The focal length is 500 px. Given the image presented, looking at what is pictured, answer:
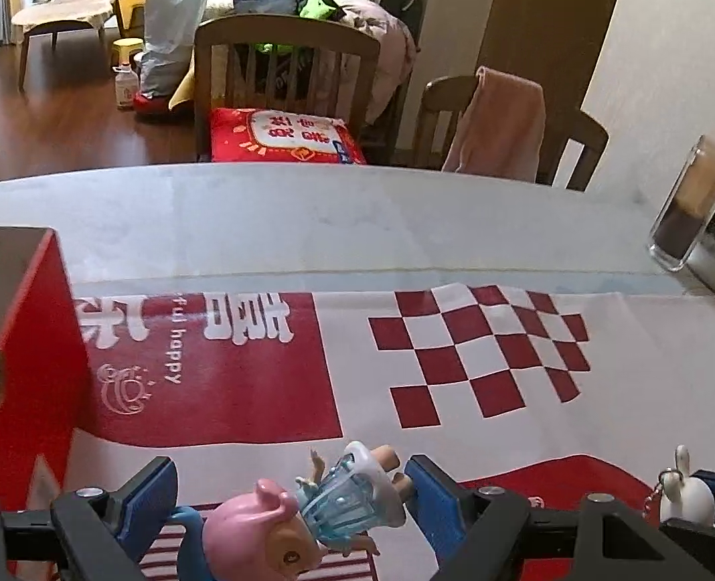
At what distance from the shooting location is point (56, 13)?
92.88 inches

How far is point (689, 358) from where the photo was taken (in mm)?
432

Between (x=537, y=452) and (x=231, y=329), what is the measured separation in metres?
0.22

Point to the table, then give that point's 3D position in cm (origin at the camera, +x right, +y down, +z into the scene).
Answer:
[296,221], at (-5.4, -6.2, 45.0)

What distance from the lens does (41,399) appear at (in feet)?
0.66

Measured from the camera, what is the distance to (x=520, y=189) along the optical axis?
0.60m

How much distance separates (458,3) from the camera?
70.85 inches

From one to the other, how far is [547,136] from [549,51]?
1.39 metres

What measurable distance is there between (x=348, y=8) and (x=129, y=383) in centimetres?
183.0

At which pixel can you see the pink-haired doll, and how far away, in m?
(290, 533), 0.122 m

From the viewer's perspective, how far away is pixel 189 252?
0.39m

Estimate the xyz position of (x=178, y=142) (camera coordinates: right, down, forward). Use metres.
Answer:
(-0.777, -0.678, 2.083)

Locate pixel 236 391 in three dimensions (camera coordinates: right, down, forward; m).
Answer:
(-0.074, 0.062, 0.298)

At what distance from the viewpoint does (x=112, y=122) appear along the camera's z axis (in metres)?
2.19

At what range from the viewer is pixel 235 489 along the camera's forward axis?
249 mm

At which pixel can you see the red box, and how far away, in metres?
[29,369], 0.188 metres

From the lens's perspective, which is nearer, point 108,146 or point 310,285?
point 310,285

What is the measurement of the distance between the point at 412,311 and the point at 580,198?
39.8 cm

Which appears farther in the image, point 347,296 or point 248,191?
point 248,191

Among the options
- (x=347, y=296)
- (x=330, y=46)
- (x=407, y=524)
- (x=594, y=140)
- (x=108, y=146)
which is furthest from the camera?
(x=108, y=146)
